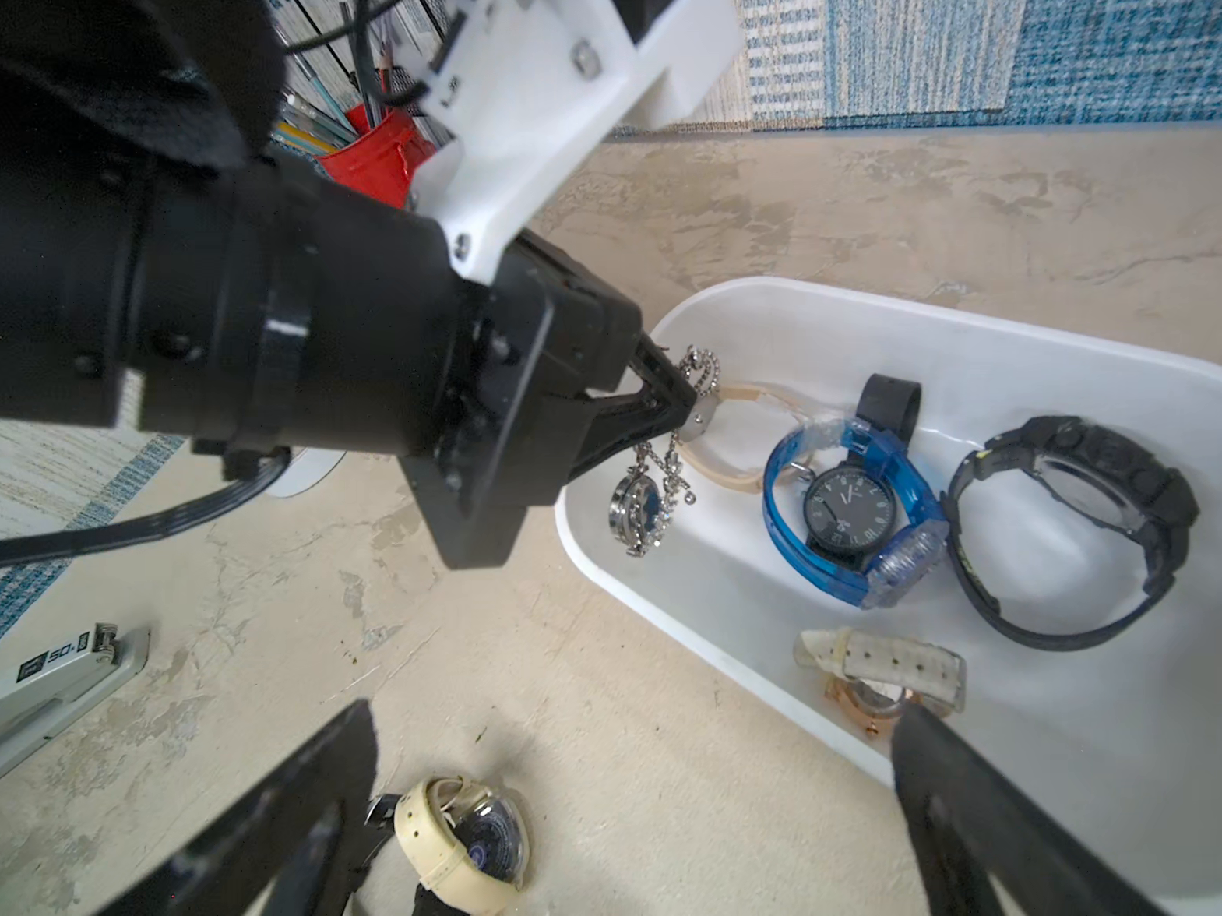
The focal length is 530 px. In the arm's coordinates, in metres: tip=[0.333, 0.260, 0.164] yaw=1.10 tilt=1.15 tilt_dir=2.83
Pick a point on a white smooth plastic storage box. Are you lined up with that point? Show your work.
White smooth plastic storage box: pixel (1181, 738)
Where the gripper would land if lowered straight down: (762, 821)
Offset right in the image ≈ 0.145 m
Offset up in the image ≈ 0.019 m
Image right, in the arm's axes = (cos(yaw), sin(yaw)) = (cos(1.10), sin(1.10)) = (0.454, 0.891)
Image up, in the arm's axes = (-sin(yaw), cos(yaw)) = (-0.891, 0.454)
Move = offset right × image right + offset up × image up = 0.145 × (0.454, 0.891) + 0.019 × (-0.891, 0.454) = (0.049, 0.138) m
Goal = tip + move = (0.333, 0.260) + (0.049, 0.138) = (0.382, 0.398) m
Distance to move = √(0.049² + 0.138²) = 0.146 m
Lined up (within 0.02 m)? 0.146 ≥ 0.02, so no
